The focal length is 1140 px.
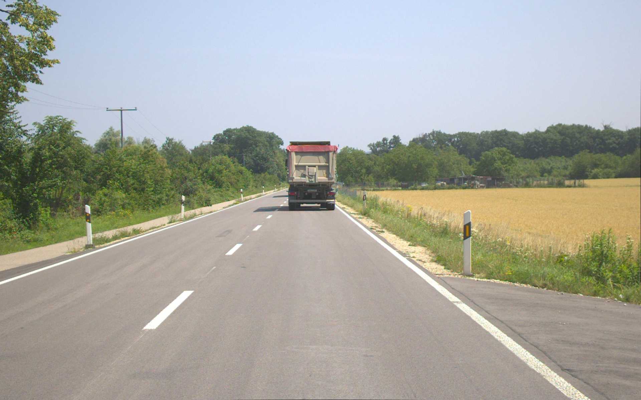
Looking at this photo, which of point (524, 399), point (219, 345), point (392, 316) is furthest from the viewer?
point (392, 316)

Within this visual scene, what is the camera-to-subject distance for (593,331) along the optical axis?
1189 centimetres

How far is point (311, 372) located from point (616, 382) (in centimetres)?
235

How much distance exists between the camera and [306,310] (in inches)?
525

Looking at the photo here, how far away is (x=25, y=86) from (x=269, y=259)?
68.9ft

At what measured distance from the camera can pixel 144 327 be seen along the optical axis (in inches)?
465

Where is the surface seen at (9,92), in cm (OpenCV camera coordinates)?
(-1003, -334, 3718)

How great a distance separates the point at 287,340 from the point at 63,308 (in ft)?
14.3

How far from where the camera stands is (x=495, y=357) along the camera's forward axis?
392 inches

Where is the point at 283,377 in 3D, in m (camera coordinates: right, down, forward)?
(-0.27, 1.38, 8.73)

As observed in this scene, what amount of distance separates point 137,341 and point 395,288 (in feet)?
19.6

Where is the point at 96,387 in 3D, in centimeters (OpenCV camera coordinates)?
(-161, 139, 832)

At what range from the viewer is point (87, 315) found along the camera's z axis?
13.1 m

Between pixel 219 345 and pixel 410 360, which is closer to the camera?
pixel 410 360

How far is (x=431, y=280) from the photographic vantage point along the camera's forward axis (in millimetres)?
17285

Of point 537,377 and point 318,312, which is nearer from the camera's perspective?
point 537,377

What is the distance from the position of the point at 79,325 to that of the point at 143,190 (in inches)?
2152

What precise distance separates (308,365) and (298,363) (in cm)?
27

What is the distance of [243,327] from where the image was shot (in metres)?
11.7

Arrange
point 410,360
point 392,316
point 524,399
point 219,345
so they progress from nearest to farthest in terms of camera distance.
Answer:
1. point 524,399
2. point 410,360
3. point 219,345
4. point 392,316

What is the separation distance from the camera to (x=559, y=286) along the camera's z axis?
17.0m

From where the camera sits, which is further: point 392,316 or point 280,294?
point 280,294

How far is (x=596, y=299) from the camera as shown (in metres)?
15.7
